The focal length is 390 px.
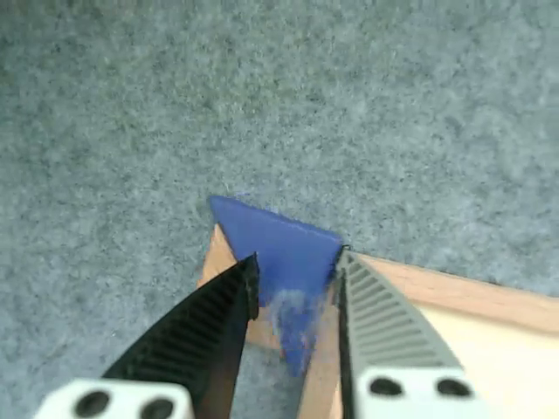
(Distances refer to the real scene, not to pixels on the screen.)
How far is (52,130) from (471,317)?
0.516ft

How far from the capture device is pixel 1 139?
0.472 feet

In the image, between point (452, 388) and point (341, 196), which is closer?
point (452, 388)

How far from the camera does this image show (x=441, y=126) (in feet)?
0.43

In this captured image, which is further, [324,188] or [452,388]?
[324,188]

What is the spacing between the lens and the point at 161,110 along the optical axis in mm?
138

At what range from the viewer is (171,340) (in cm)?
9.1

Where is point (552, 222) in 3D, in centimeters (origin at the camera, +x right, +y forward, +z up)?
(8.9, 12.8, -0.4)

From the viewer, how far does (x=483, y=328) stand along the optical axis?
0.13 m

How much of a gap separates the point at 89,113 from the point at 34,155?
26 millimetres

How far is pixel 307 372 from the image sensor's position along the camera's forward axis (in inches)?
5.33

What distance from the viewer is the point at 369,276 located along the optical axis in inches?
4.48

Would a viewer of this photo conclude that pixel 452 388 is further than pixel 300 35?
No

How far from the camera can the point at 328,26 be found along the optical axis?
0.433 ft

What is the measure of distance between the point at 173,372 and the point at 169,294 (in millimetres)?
60

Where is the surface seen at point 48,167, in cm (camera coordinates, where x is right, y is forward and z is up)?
(-8.3, 14.3, 1.5)

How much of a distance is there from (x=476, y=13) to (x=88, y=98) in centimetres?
13.4

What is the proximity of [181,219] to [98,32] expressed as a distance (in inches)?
2.82

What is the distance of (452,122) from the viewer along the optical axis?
0.13 meters

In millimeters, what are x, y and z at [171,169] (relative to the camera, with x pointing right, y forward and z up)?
(-38, 139, 14)

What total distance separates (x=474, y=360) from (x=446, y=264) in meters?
0.03
